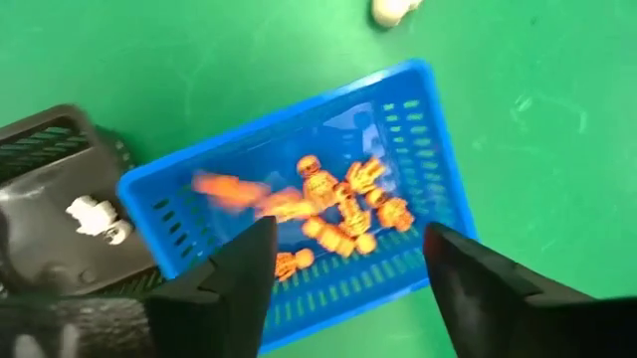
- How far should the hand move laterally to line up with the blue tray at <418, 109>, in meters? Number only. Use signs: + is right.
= 0.038
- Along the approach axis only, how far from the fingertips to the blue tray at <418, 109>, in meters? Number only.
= 0.070
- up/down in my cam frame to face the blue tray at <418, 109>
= up
